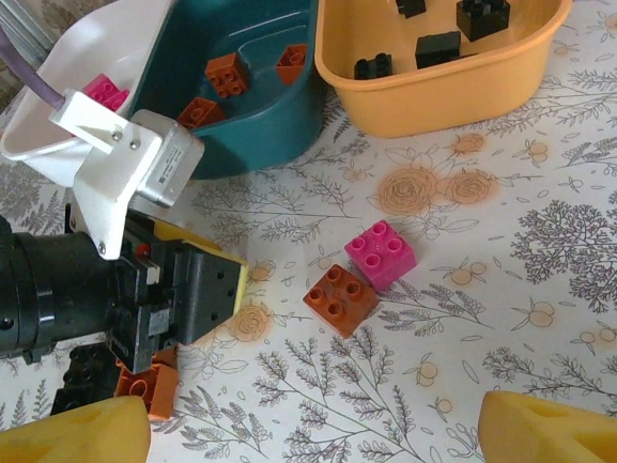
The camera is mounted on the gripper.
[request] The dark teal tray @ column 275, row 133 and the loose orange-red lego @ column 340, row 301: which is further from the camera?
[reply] The dark teal tray.
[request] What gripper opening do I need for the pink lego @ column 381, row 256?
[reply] ~3.2 centimeters.
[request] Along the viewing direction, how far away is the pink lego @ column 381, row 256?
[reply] ~25.4 centimeters.
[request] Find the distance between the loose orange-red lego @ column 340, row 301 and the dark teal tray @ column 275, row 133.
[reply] ~14.1 centimeters.
